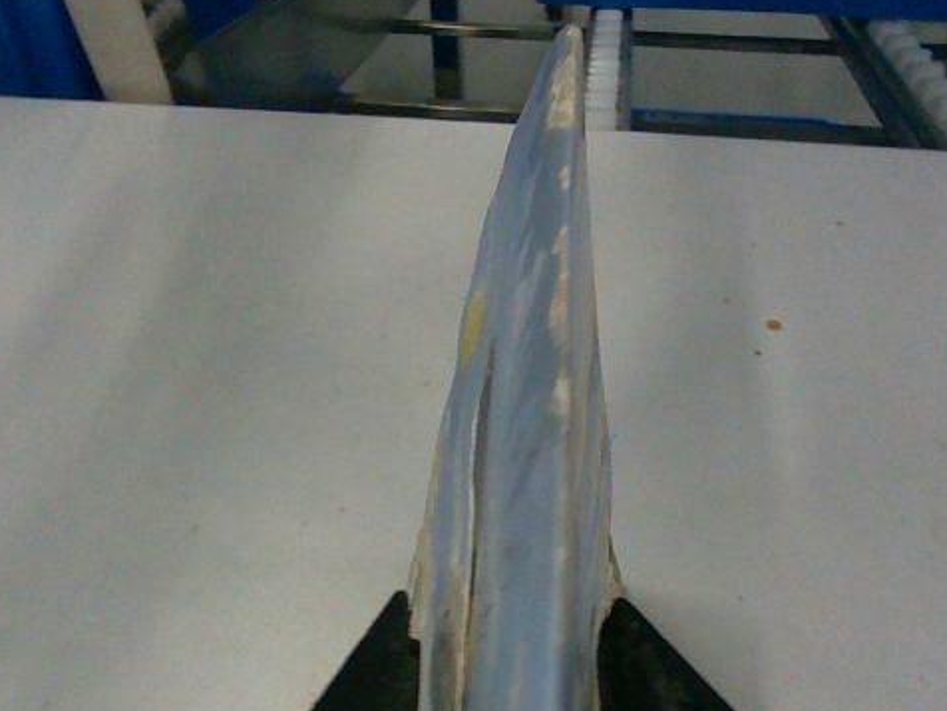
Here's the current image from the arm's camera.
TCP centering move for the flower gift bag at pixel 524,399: Right by 0 millimeters / up by 29 millimeters
